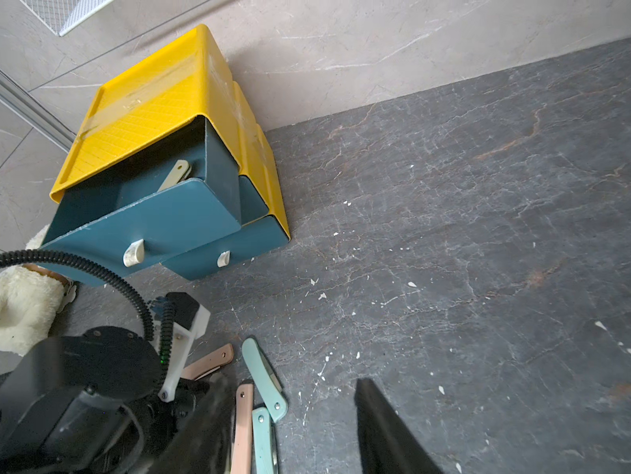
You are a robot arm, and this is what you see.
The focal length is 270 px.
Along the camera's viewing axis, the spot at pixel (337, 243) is 39.0 centimetres out.
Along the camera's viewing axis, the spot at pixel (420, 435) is 26.4 centimetres out.
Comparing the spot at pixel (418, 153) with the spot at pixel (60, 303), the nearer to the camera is the spot at pixel (418, 153).
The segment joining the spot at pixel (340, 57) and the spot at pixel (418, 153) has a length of 20.3 centimetres.
